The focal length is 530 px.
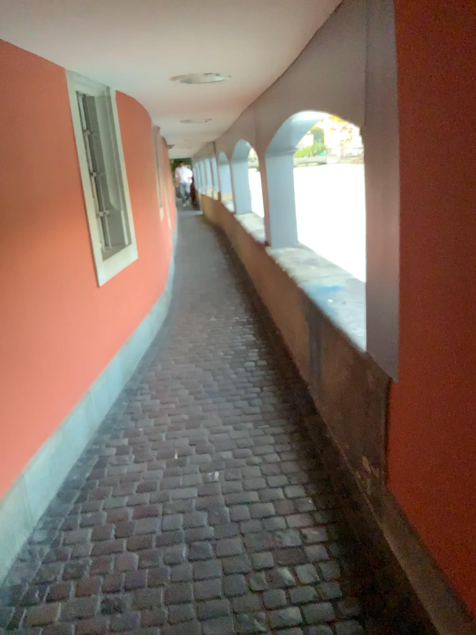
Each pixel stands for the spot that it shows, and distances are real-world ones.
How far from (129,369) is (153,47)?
2122 mm

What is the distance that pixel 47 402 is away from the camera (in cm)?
245

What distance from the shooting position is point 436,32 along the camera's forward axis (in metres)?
1.28

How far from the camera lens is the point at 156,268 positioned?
4.95 metres

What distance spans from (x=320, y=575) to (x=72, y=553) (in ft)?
3.15

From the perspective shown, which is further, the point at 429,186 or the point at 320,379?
the point at 320,379

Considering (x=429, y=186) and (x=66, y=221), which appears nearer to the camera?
(x=429, y=186)

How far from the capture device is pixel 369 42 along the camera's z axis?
171 centimetres

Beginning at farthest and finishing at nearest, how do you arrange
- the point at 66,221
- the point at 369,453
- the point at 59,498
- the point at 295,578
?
1. the point at 66,221
2. the point at 59,498
3. the point at 369,453
4. the point at 295,578

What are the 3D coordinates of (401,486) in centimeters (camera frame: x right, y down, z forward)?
(57, 60, 183)

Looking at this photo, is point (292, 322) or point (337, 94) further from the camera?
point (292, 322)

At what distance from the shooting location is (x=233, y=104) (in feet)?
15.4

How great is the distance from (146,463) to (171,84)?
2513mm

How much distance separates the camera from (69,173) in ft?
9.50

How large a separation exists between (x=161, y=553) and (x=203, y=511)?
276 mm

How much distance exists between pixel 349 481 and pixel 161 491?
845 millimetres

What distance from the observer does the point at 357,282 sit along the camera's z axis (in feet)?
10.9

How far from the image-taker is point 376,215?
1.85 metres

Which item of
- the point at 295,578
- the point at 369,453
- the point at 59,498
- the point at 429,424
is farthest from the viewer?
the point at 59,498

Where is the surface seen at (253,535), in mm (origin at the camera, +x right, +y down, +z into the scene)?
(62, 879, 2080)

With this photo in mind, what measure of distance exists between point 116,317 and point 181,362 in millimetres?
628

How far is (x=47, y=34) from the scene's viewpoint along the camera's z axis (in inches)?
86.7

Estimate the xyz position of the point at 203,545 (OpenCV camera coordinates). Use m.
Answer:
(-0.13, 0.90, 2.05)
